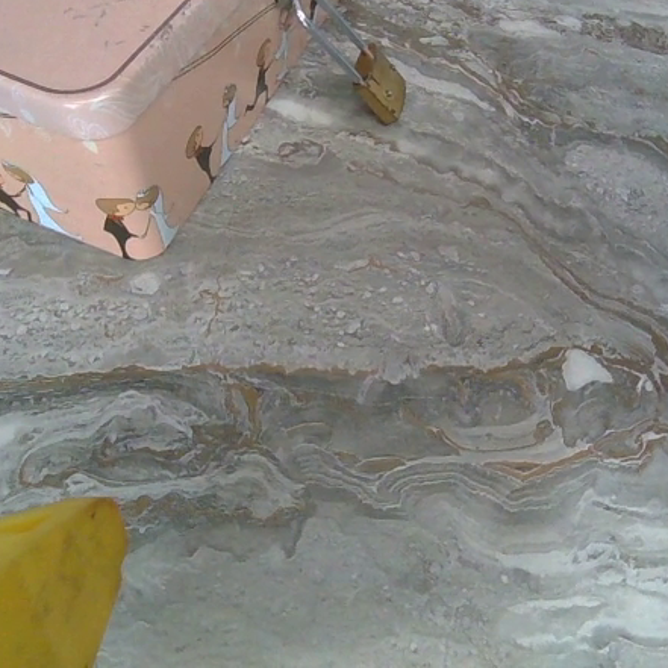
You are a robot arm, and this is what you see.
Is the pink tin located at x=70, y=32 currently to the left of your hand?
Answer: yep
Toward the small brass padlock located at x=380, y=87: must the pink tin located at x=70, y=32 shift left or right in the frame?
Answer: right
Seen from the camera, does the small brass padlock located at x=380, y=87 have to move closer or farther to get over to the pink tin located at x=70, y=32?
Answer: closer
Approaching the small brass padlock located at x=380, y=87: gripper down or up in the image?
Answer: up
